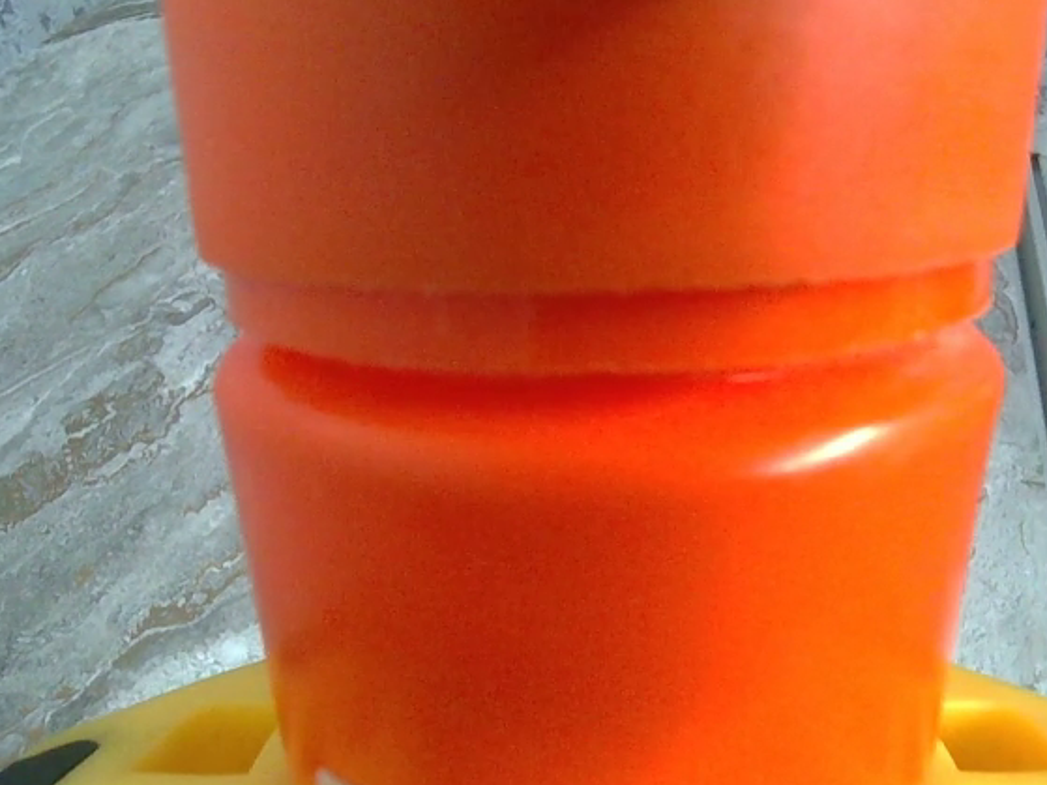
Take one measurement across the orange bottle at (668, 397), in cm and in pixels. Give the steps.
Real span ≈ 6.1 cm
Edge pixels: (220, 397), (999, 397)
Span in pixels = 999 - 220 = 779 px
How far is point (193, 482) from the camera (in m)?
0.338
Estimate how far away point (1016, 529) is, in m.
0.392
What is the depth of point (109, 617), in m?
0.299
